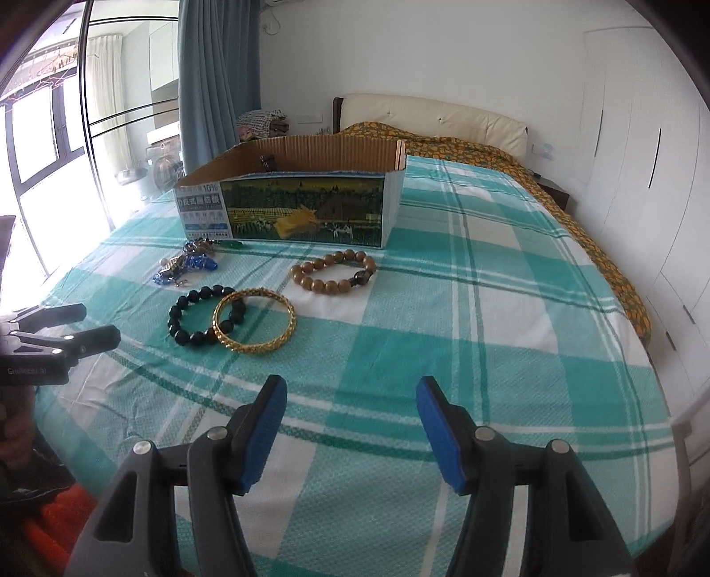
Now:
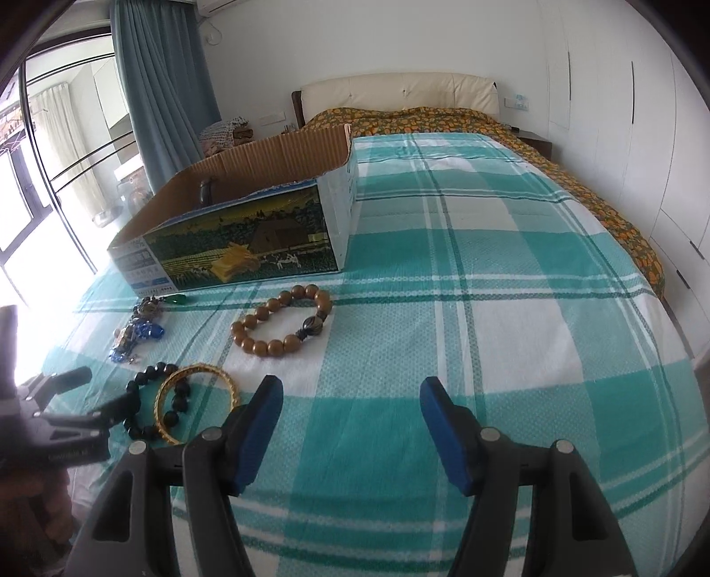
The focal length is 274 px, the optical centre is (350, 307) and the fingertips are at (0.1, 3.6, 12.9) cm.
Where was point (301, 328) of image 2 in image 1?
[353, 277]
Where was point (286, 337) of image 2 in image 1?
[340, 281]
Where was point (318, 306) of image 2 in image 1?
[366, 266]
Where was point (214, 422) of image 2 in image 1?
[268, 335]
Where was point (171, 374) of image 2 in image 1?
[231, 293]
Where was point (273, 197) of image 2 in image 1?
[350, 178]
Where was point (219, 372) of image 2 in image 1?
[279, 297]
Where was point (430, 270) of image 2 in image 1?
[450, 261]
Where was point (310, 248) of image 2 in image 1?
[364, 225]
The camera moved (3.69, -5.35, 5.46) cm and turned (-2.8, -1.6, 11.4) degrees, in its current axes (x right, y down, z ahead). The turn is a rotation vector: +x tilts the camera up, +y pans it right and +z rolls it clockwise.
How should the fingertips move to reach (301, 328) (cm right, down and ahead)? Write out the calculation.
Same point in image 1: (353, 277)
Lens distortion: small
Without the rotation = (353, 277) rotated by (2.8, 1.6, -11.4) degrees = (353, 263)
Parallax in y = 263 - 328 = -65 px
Pixels from centre = 263 - 307 = -44 px
Depth = (focal length * move down - pixels from centre * move ahead) / parallax = (274 * (-5.35) - (-44) * 5.46) / (-65) = (-1465.9 - (-240.24)) / (-65) = -1225.66 / (-65) = 18.9 cm
Right of the camera = (x - centre x) * depth / focal length = (301 - 350) * 18.9 / 274 = -3.4 cm
Down from the camera = (y - centre y) * depth / focal length = (328 - 307) * 18.9 / 274 = 1.4 cm
Offset = (right, down, depth) - fingertips = (-3.4, 1.4, 18.9) - (0.1, 3.6, 12.9) = (-3.5, -2.2, 6.0) cm
Is that point where the fingertips would close? no
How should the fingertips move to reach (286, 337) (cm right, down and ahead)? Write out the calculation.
Same point in image 1: (340, 281)
Lens distortion: small
Without the rotation = (340, 281) rotated by (2.8, 1.6, -11.4) degrees = (341, 269)
Parallax in y = 269 - 337 = -68 px
Pixels from centre = 269 - 307 = -38 px
Depth = (focal length * move down - pixels from centre * move ahead) / parallax = (274 * (-5.35) - (-38) * 5.46) / (-68) = (-1465.9 - (-207.48)) / (-68) = -1258.42 / (-68) = 18.5 cm
Right of the camera = (x - centre x) * depth / focal length = (286 - 350) * 18.5 / 274 = -4.3 cm
Down from the camera = (y - centre y) * depth / focal length = (337 - 307) * 18.5 / 274 = 2.0 cm
Offset = (right, down, depth) - fingertips = (-4.3, 2.0, 18.5) - (0.1, 3.6, 12.9) = (-4.4, -1.6, 5.6) cm
Is that point where the fingertips would close? no
